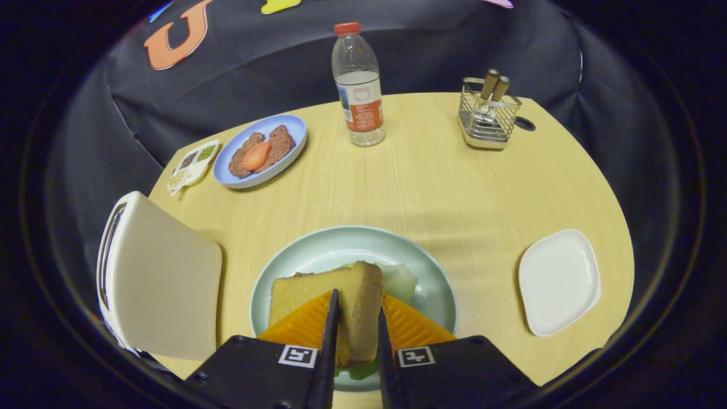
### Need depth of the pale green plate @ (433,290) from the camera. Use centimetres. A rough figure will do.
17 centimetres

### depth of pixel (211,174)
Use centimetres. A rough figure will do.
37 centimetres

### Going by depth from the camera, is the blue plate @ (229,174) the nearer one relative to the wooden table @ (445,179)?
no

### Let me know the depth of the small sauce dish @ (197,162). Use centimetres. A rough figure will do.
38 centimetres

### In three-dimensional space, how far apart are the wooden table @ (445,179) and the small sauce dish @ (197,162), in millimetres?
531 millimetres

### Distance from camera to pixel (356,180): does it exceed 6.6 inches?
yes

